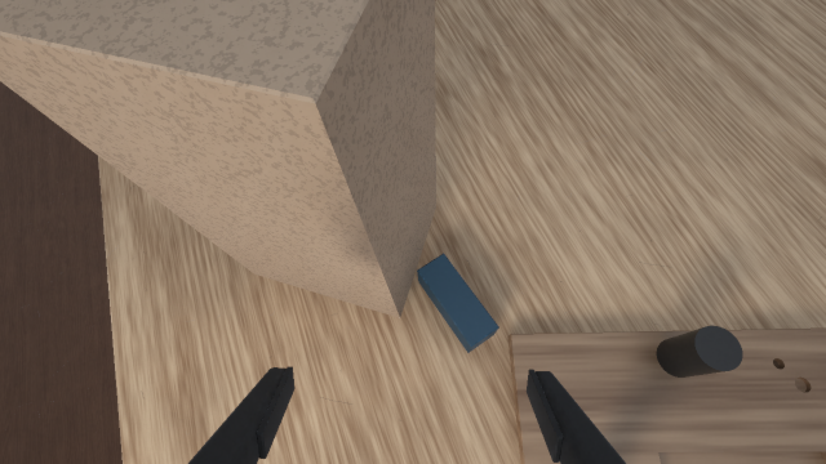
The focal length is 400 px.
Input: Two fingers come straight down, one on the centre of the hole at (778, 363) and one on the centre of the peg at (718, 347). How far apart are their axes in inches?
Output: 2.4
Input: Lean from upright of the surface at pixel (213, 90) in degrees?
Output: 0
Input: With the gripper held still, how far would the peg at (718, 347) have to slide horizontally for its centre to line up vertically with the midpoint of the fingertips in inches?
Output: 6.5
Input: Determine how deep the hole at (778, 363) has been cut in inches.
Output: 0.2
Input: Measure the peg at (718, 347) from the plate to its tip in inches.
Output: 1.7
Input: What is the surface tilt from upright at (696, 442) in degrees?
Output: 90
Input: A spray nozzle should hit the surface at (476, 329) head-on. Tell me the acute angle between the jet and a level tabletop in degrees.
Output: 90
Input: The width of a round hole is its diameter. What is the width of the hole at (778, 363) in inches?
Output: 0.3
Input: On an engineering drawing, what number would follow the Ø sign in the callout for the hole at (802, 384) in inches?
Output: 0.4
